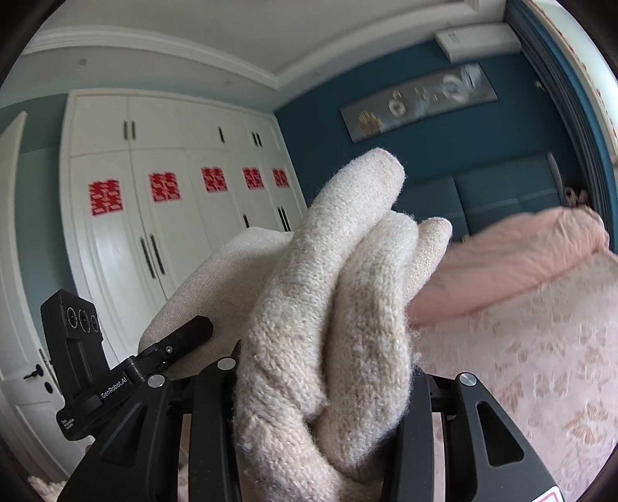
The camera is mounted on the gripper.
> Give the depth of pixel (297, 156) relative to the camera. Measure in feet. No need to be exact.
7 feet
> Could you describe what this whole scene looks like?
This is a bedroom with a tall white wardrobe decorated with red squares, a dark blue-teal wall and a bed with pink patterned bedding. In the foreground, a black gripper has a bunched-up cream knitted item between its jaws.
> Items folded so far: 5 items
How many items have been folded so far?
5 items
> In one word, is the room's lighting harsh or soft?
Soft
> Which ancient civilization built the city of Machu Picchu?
Machu Picchu was built by the Inca.
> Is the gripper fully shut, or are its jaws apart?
The gripper's jaws are apart, with soft knitted fabric between them.
